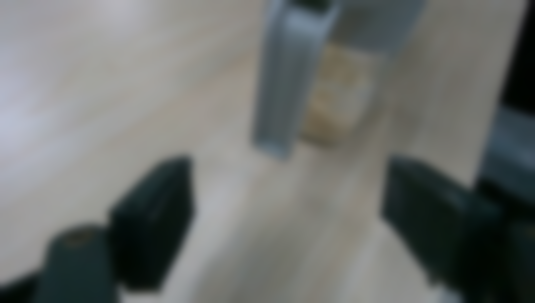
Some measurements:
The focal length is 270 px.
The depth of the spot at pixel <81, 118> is 16.9 cm.
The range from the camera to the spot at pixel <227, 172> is 15.5 cm.
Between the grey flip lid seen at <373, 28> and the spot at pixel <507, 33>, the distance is 29.9 cm.
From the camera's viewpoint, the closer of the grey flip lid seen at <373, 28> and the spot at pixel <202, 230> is the grey flip lid seen at <373, 28>.
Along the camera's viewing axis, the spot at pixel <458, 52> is 26.2 cm out.
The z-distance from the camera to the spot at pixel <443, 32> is 28.5 cm.
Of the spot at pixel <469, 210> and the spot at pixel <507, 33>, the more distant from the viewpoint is the spot at pixel <507, 33>.
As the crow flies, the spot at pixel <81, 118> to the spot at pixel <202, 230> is 10.9 cm.
